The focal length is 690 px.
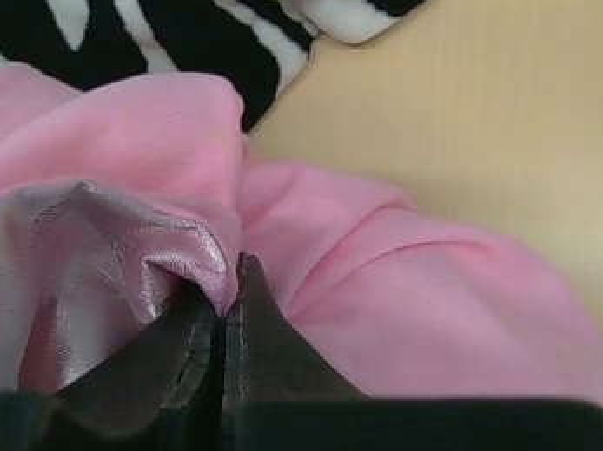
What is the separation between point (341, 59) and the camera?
1.235ft

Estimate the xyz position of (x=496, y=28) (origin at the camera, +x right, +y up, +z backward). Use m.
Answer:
(0.101, 0.103, -0.359)

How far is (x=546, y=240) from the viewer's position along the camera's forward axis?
0.348m

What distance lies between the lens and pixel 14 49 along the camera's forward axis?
0.952 ft

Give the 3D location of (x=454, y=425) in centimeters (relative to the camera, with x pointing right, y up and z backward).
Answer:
(0.7, -1.0, -3.4)

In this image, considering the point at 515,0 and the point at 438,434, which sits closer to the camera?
the point at 438,434

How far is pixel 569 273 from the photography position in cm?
34.5

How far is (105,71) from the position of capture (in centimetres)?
31.2

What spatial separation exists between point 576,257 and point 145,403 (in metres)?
0.310

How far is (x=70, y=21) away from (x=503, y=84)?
21.6 cm

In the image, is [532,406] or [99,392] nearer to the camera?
[532,406]

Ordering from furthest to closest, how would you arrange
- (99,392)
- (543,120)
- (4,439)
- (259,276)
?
(543,120)
(259,276)
(99,392)
(4,439)

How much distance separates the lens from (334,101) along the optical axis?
37.6cm

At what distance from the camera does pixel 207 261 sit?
0.401 feet

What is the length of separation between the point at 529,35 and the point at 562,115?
1.77 inches

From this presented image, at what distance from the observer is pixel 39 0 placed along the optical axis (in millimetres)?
284

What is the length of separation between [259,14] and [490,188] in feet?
0.484

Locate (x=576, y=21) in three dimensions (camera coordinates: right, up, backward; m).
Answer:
(0.138, 0.103, -0.350)

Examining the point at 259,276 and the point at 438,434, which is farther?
the point at 259,276

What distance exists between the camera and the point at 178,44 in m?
0.319

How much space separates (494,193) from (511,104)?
0.046m

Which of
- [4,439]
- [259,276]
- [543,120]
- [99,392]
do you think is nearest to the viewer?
[4,439]

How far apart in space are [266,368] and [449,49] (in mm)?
310
